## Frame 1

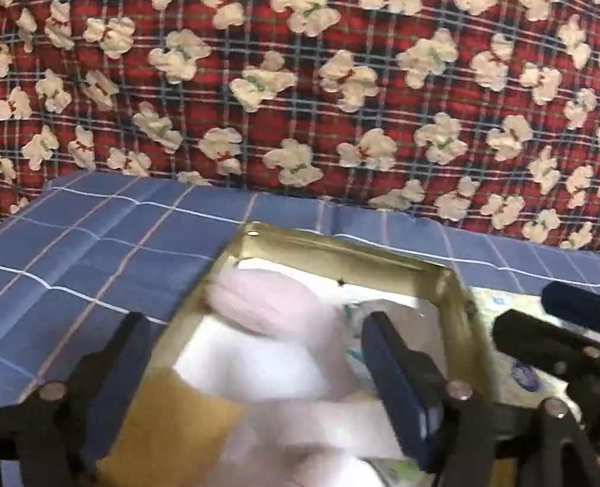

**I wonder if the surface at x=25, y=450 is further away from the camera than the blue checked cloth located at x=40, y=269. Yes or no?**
No

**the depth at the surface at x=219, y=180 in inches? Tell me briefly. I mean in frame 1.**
Approximately 19.7 inches.

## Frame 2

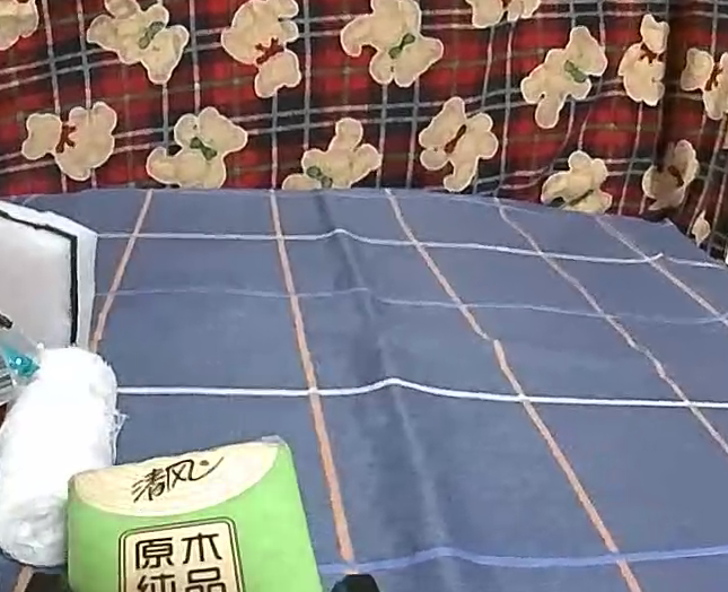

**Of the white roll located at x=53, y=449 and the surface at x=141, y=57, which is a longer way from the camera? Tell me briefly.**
It would be the surface at x=141, y=57.

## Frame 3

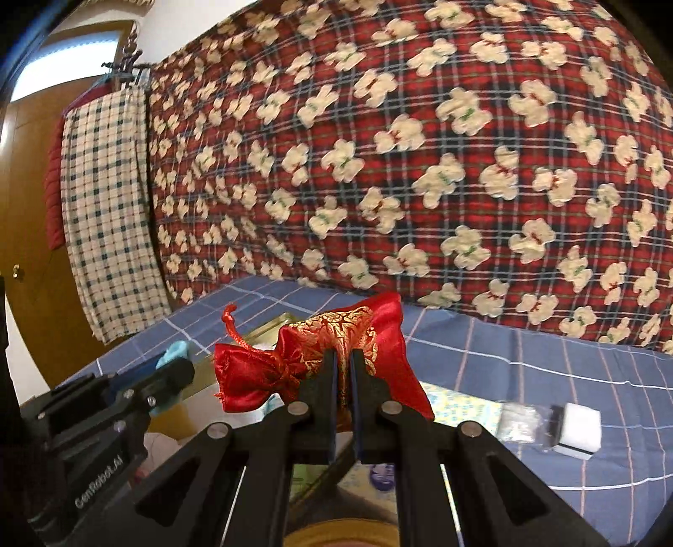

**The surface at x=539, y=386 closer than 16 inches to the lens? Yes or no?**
Yes

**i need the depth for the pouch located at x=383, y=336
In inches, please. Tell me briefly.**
Its depth is about 5.3 inches.

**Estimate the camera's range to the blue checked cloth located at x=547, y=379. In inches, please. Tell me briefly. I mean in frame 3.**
9.9 inches, roughly.

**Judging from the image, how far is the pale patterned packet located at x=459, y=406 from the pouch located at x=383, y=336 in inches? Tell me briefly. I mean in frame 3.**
4.8 inches

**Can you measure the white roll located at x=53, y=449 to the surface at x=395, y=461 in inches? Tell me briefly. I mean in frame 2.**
The distance is about 4.4 inches.

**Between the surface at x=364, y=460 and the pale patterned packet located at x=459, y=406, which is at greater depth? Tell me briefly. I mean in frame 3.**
The pale patterned packet located at x=459, y=406, I'd say.

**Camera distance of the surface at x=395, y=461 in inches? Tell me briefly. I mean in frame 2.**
I'd estimate 9.0 inches.

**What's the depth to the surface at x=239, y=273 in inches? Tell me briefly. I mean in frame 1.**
I'd say 10.7 inches.

